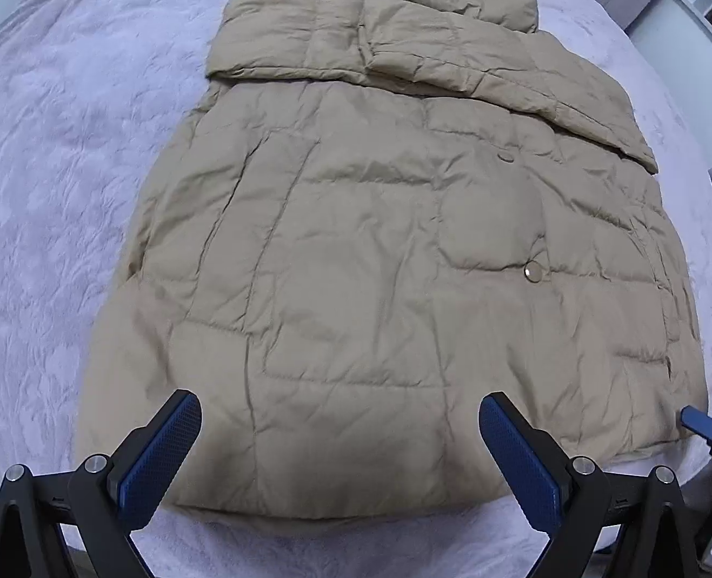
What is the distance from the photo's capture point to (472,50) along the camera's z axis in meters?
0.264

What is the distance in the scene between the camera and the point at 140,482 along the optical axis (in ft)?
0.193

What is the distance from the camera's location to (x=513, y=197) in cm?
22.8

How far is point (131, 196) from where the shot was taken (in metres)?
0.225

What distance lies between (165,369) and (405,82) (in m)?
0.303

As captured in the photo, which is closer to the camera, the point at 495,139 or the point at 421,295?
the point at 421,295

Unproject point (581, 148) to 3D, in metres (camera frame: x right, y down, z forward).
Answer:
(0.244, -0.150, 0.274)

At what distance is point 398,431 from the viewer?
0.175 metres

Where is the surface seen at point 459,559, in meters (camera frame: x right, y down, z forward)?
(0.076, 0.188, 0.168)

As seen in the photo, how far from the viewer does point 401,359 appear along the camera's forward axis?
0.187 metres

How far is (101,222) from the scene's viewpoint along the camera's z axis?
0.701 ft

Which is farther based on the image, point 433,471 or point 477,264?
point 477,264

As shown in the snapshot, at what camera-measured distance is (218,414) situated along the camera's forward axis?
17.0 centimetres

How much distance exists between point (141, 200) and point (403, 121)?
0.216 metres

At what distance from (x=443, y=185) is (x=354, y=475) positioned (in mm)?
197

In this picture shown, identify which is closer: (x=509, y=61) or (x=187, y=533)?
(x=187, y=533)

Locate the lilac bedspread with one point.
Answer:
[21, 209]

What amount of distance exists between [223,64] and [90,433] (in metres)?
0.315
